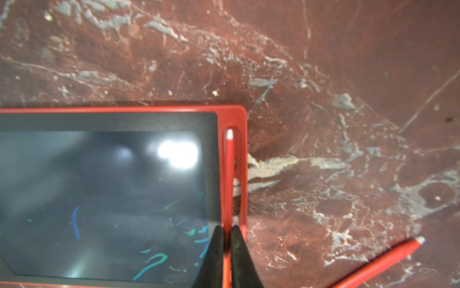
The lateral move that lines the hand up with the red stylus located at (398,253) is 0.115 m to the right.
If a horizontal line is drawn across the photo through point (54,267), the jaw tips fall above it.
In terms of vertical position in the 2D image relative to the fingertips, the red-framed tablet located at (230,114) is further up.
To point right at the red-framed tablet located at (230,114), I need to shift 0.002 m to the right and 0.063 m up.
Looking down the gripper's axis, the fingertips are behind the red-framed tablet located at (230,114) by 0.016 m.
